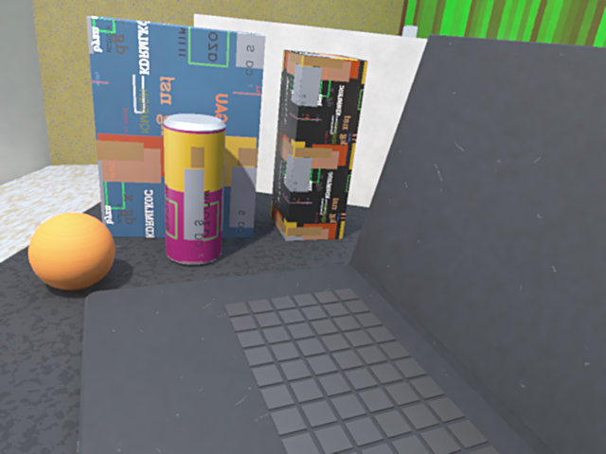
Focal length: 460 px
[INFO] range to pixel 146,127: 433 mm.
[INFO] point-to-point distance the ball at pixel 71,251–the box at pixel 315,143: 247 mm.
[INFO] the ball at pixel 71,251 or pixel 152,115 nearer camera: The ball at pixel 71,251.
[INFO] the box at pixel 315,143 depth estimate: 467 mm.
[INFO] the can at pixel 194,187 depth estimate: 397 mm.
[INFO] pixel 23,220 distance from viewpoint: 2440 mm.
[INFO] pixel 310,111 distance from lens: 452 mm.
